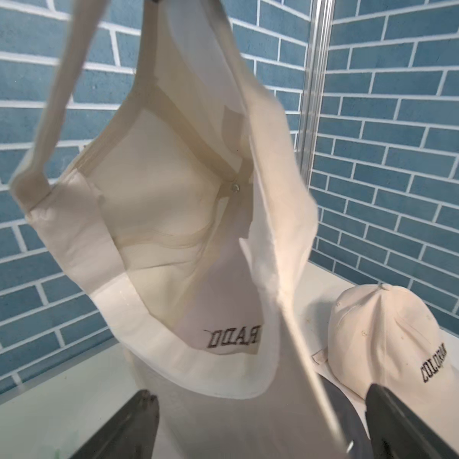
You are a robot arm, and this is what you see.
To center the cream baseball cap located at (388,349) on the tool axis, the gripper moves 18 centimetres right and 20 centimetres down.
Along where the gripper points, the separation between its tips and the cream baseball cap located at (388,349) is 20 centimetres.
